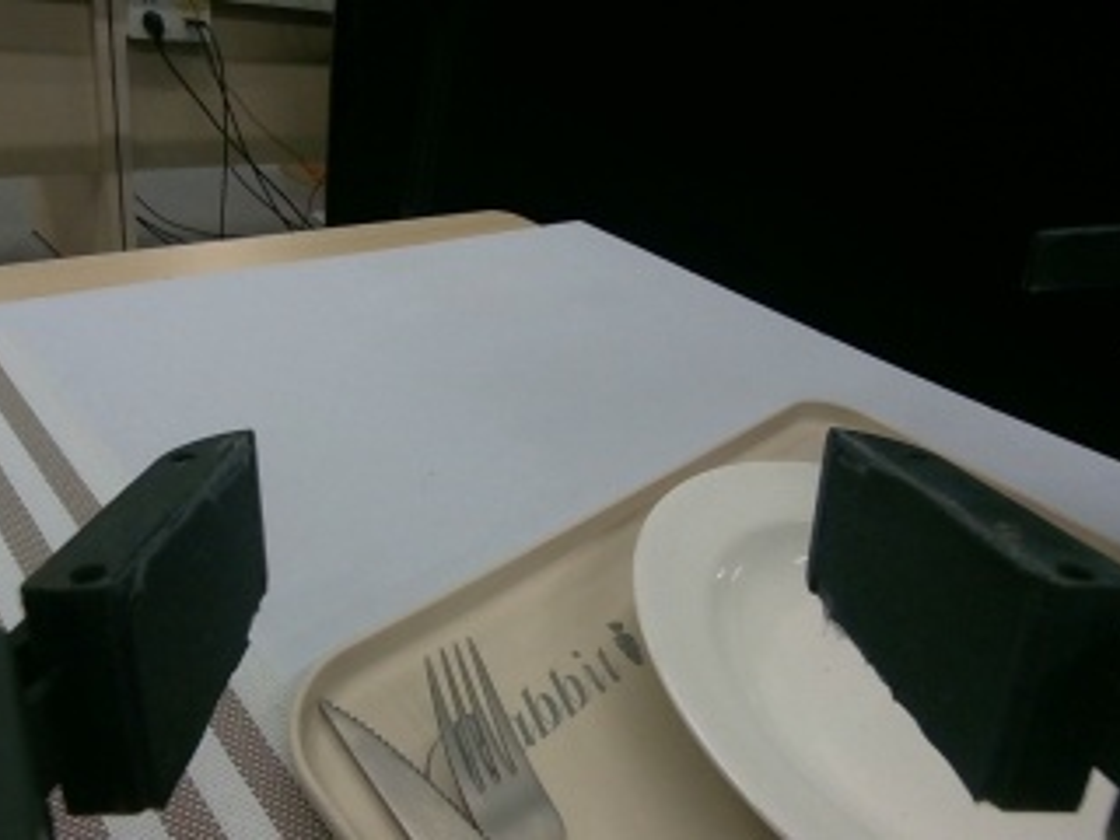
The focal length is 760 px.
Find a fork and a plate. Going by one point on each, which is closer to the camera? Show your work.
Fork: pixel (509, 799), depth: about 21.6 cm
Plate: pixel (806, 733), depth: about 25.5 cm
Comparison: 21.6 < 25.5
Closer to the camera: fork
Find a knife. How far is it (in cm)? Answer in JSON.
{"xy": [390, 778], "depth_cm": 21.2}
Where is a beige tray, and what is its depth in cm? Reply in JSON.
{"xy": [635, 785], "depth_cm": 22.7}
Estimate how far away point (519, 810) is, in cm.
21.4
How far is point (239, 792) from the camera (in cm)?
20.5
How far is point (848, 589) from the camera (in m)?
0.091
